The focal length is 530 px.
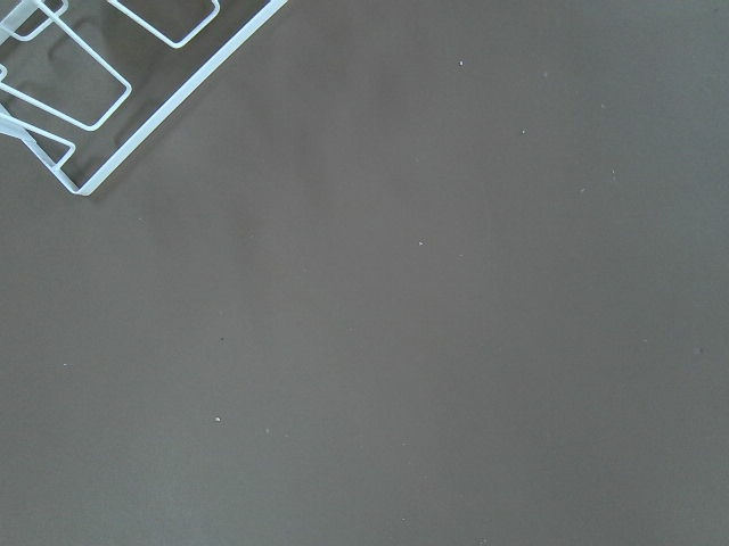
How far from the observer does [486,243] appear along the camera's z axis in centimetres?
38.0

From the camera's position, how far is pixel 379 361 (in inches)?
15.19

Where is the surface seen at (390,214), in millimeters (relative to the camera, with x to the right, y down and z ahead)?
(18, -45, 382)

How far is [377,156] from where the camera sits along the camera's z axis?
0.381m

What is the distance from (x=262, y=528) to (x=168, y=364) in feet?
0.462

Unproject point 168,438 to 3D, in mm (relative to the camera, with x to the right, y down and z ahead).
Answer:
(-147, 121, 395)

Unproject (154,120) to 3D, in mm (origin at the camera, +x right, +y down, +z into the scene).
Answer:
(-154, -115, 388)

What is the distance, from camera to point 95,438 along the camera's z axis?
0.397 metres

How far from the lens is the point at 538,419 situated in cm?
38.2

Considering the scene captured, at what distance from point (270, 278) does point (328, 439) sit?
0.126 metres

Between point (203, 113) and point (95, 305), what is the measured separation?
0.164 metres

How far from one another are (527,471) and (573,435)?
1.66 inches

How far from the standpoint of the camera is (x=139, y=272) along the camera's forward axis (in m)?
0.392

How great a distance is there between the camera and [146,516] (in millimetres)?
398

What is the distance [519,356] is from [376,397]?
10.8cm

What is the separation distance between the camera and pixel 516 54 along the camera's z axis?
374mm

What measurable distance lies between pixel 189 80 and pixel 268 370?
220 mm

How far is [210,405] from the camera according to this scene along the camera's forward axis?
393mm
